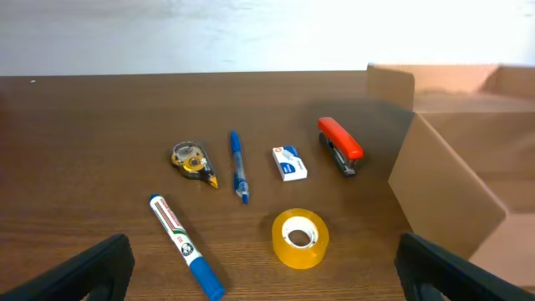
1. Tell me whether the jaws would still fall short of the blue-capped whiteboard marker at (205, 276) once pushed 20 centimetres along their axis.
Nope.
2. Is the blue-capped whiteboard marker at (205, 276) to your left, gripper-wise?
Yep.
